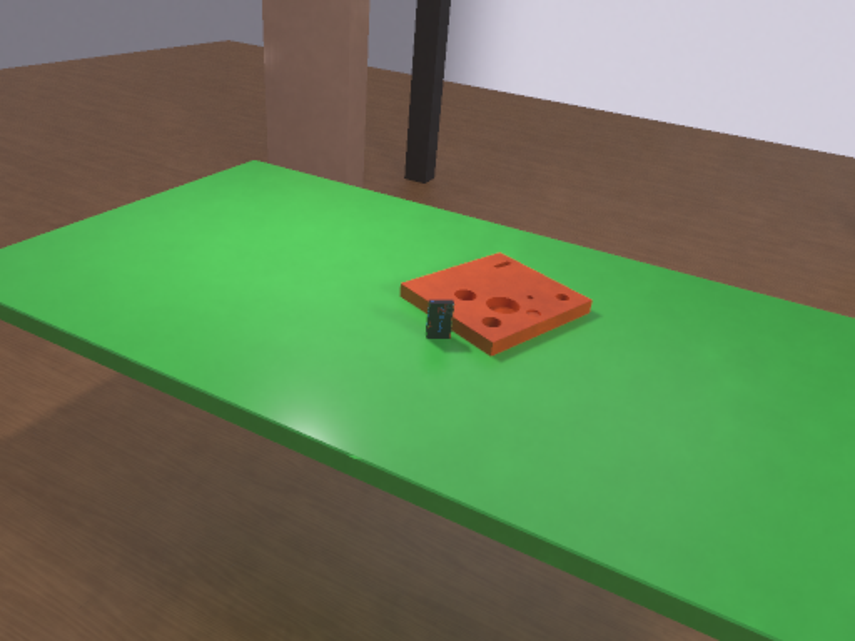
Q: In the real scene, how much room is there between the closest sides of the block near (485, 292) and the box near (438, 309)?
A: 0.01 m.
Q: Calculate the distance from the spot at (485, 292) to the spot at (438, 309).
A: 0.12 m.
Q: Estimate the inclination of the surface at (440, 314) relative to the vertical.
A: 0°.
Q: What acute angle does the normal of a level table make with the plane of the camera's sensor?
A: 31°.
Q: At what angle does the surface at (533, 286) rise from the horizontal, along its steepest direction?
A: 0°.
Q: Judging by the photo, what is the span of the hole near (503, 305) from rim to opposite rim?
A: 0.05 m.
